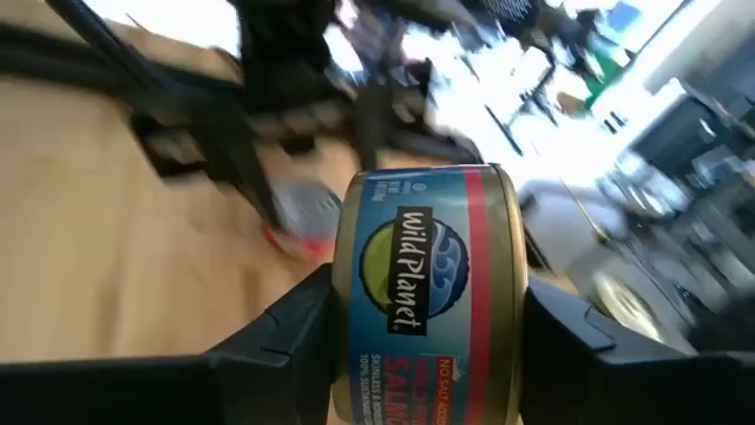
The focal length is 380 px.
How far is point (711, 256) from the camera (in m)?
2.66
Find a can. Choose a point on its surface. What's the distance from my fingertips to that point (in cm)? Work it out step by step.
Where the fingertips would meet: at (422, 278), depth ≈ 10.9 cm
Can: at (431, 261), depth ≈ 8.7 cm
Ahead = object depth - fingertip depth = 8.7 - 10.9 = -2.2 cm
Right of the fingertips ≈ 0.0 cm
Down from the fingertips ≈ -0.8 cm
Distance = √(ahead² + right² + down²) = √((-2.2)² + 0.0² + (-0.8)²) = 2.3 cm
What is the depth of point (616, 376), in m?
0.05
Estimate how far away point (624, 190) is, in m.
3.20
